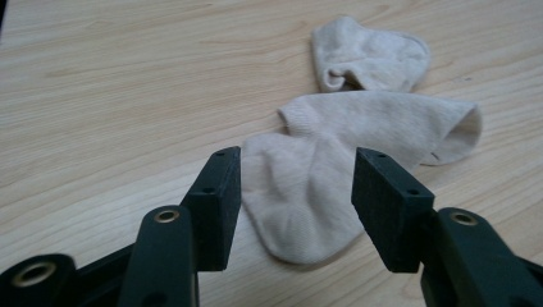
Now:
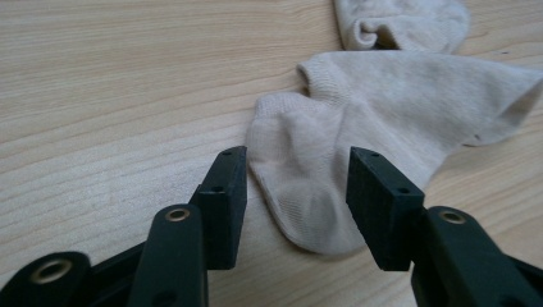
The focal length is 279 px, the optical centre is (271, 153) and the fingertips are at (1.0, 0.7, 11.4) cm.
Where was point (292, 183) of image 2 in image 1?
[274, 207]
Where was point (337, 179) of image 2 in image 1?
[310, 202]
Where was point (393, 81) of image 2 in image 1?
[356, 117]
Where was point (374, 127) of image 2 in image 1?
[340, 157]
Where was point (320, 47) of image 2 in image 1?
[301, 90]
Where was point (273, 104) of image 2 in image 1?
[257, 144]
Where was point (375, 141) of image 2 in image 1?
[342, 168]
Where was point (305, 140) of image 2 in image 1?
[283, 171]
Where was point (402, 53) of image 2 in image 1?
[363, 92]
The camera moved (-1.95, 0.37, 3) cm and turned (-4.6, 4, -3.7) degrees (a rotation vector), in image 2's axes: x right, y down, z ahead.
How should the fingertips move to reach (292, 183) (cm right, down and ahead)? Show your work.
In image 1: (274, 207)
Lens distortion: small
With the camera's turn undone = (274, 207) rotated by (4.6, -4, 3.7) degrees = (252, 184)
Shift in x = 252 − 292 = -40 px
Pixels from centre = 252 − 271 = -19 px
Depth = (focal length × move right − pixels from centre × move ahead) / shift = (279 × (-1.95) − (-19) × 3) / (-40) = (-544.05 − (-57)) / (-40) = -487.05 / (-40) = 12.2 cm
Right of the camera = (x − centre x) × depth / focal length = (292 − 271) × 12.2 / 279 = 0.9 cm
Down from the camera = (y − centre y) × depth / focal length = (183 − 153) × 12.2 / 279 = 1.3 cm
From the fingertips = (right, down, depth) − fingertips = (0.9, 1.3, 12.2) − (1.0, 0.7, 11.4) = (-0.1, 0.6, 0.8) cm
Between the fingers? maybe
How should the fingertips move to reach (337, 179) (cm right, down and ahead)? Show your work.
In image 1: (310, 202)
Lens distortion: small
With the camera's turn undone = (310, 202) rotated by (4.6, -4, 3.7) degrees = (288, 181)
Shift in x = 288 − 337 = -49 px
Pixels from centre = 288 − 271 = 17 px
Depth = (focal length × move right − pixels from centre × move ahead) / shift = (279 × (-1.95) − 17 × 3) / (-49) = (-544.05 − 51) / (-49) = -595.05 / (-49) = 12.1 cm
Right of the camera = (x − centre x) × depth / focal length = (337 − 271) × 12.1 / 279 = 2.9 cm
Down from the camera = (y − centre y) × depth / focal length = (179 − 153) × 12.1 / 279 = 1.1 cm
From the fingertips = (right, down, depth) − fingertips = (2.9, 1.1, 12.1) − (1.0, 0.7, 11.4) = (1.9, 0.4, 0.7) cm
Between the fingers? maybe
